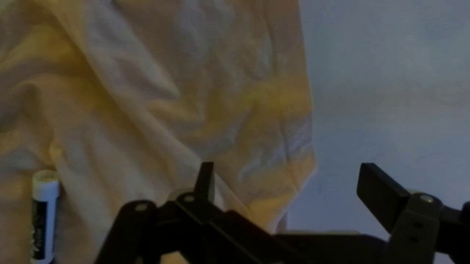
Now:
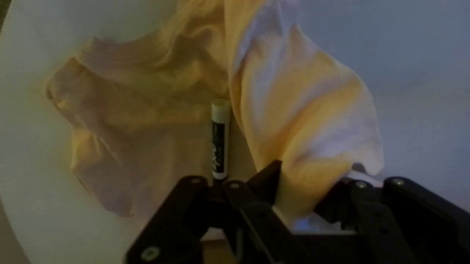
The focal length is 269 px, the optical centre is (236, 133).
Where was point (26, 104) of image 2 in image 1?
out of view
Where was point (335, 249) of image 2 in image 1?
on the gripper
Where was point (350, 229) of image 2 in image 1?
on the gripper
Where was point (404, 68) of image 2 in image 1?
[259, 182]
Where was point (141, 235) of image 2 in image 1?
on the gripper
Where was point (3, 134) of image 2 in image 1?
out of view
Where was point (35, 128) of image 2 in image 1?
out of view
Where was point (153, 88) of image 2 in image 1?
out of view
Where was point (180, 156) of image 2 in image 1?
out of view
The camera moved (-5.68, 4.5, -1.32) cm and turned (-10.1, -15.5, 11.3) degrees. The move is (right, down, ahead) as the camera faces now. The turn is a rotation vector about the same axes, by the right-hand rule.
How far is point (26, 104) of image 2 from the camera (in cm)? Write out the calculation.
In image 1: out of view, so can't triangulate
Depth by eye ≈ 33.5 cm
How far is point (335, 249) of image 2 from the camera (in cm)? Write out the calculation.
In image 1: it moves with the camera, so can't triangulate
Depth by eye ≈ 8.8 cm
